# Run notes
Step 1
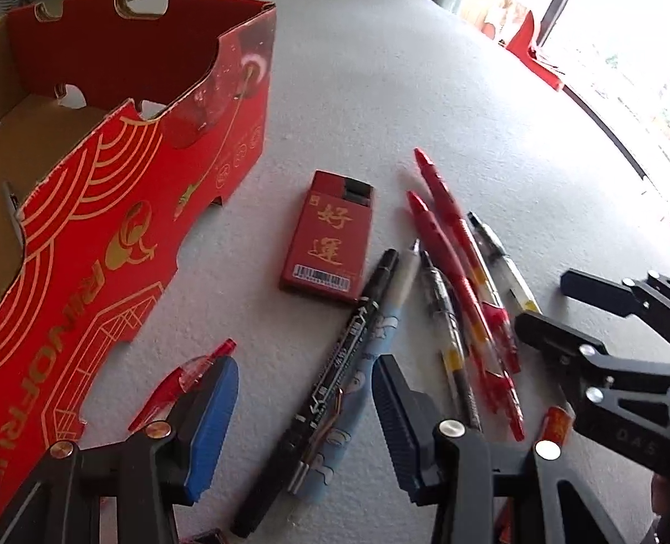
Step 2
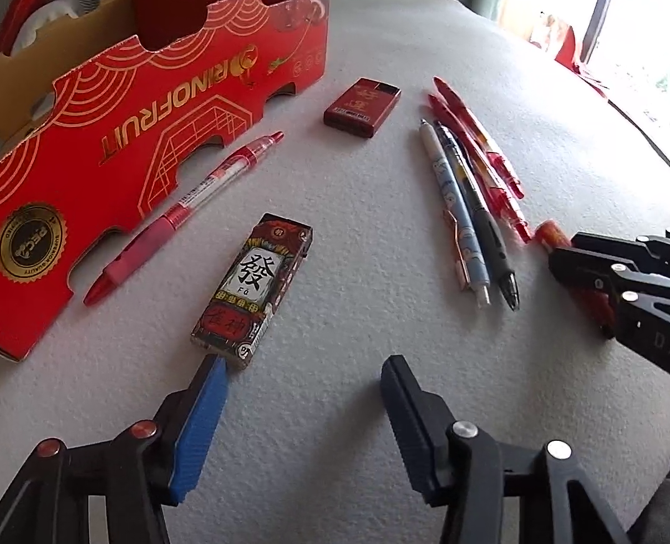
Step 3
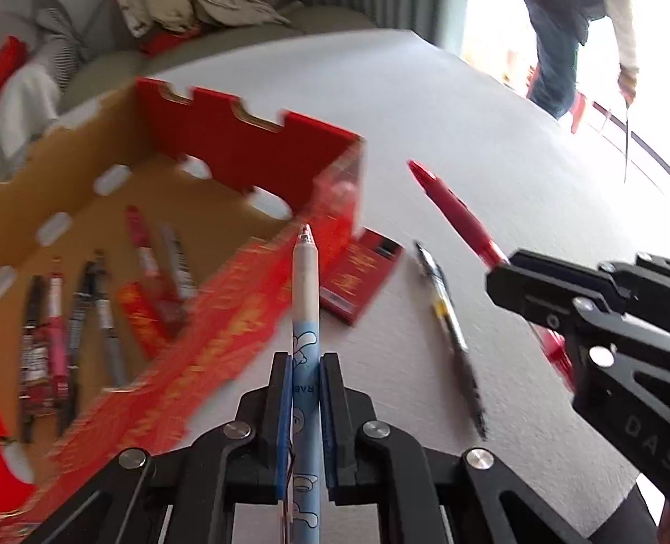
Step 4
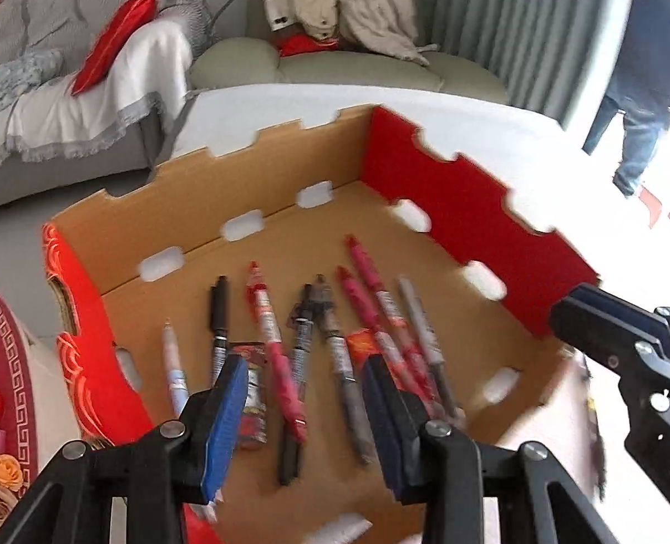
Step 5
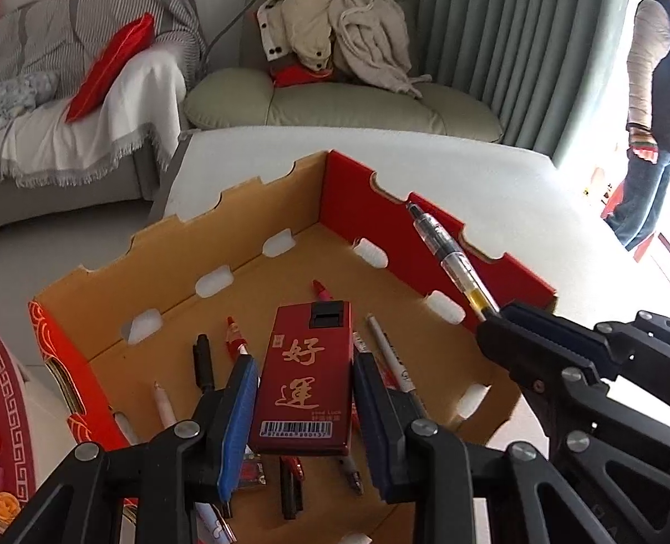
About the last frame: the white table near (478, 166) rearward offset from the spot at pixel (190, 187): 5.4 inches.
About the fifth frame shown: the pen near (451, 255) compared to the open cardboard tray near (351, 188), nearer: The pen.
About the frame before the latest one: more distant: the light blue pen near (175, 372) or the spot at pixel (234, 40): The spot at pixel (234, 40).
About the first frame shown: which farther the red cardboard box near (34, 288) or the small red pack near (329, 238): The small red pack.
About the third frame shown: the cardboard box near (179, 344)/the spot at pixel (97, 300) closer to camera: The cardboard box near (179, 344).
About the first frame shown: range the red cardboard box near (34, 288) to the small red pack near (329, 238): 4.7 inches.
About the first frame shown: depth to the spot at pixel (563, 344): 5.7 inches.
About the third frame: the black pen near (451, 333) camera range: 7.9 inches.
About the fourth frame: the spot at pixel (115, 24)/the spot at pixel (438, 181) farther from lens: The spot at pixel (115, 24).
